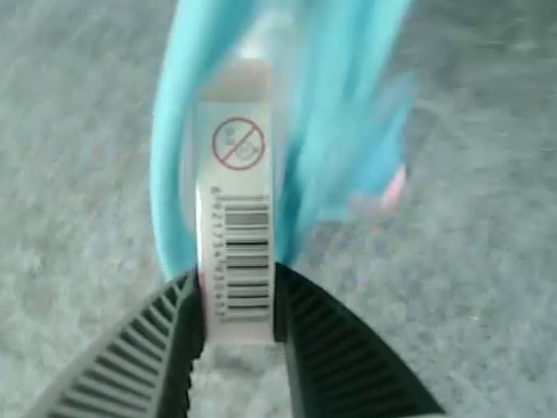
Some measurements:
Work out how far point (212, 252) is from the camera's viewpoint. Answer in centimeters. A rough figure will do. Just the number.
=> 12
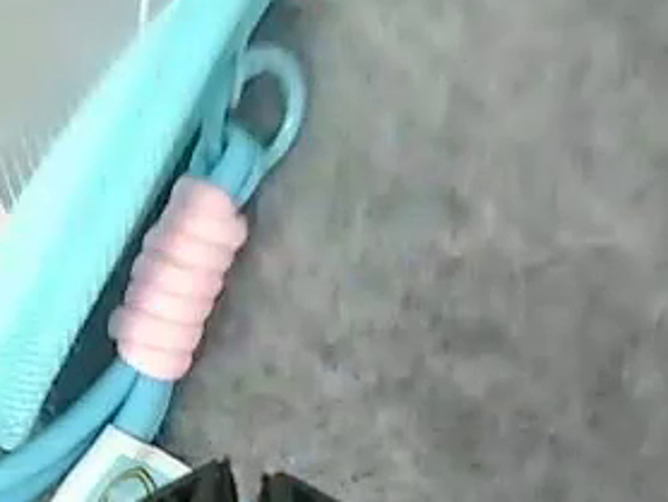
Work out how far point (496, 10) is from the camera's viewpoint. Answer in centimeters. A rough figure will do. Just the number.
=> 21
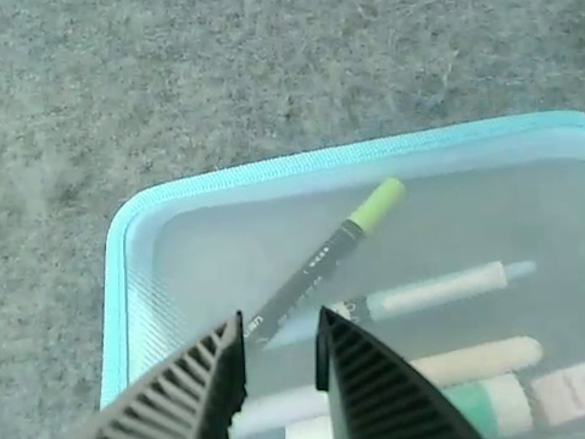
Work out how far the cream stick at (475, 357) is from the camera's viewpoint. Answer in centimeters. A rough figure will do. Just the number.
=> 16
